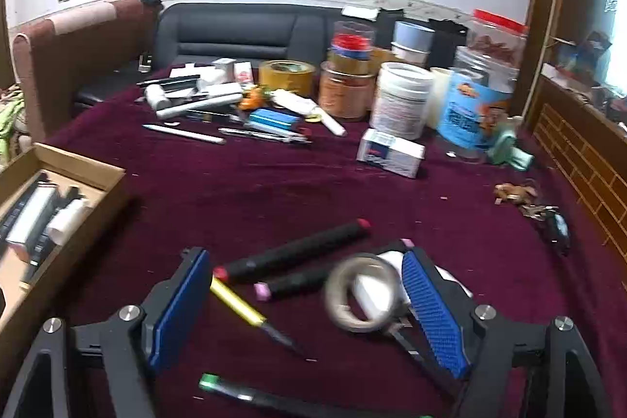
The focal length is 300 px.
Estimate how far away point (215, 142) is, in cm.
39.4
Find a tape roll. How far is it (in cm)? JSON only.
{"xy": [292, 76], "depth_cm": 52.7}
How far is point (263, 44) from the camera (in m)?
1.388
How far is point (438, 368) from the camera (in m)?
0.159
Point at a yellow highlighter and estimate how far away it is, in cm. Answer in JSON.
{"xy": [225, 295], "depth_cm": 20.5}
